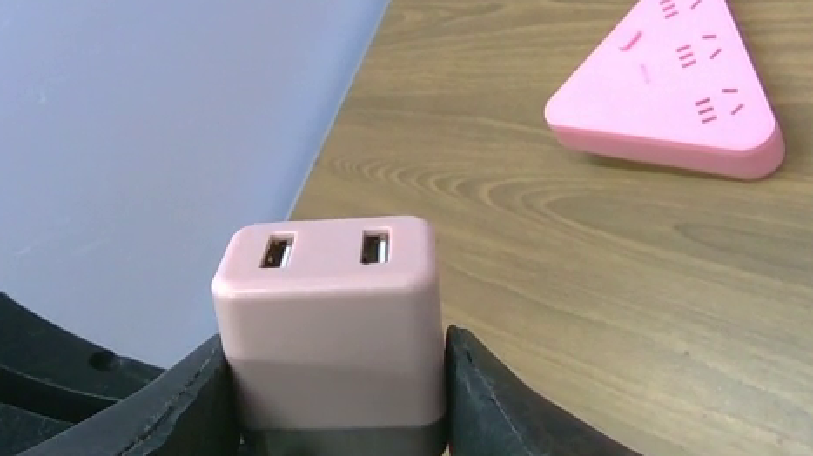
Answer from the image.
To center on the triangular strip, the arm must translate right.
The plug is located 3.2 centimeters from the end effector's fingertips.
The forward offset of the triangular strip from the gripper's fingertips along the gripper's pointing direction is 25.1 centimeters.
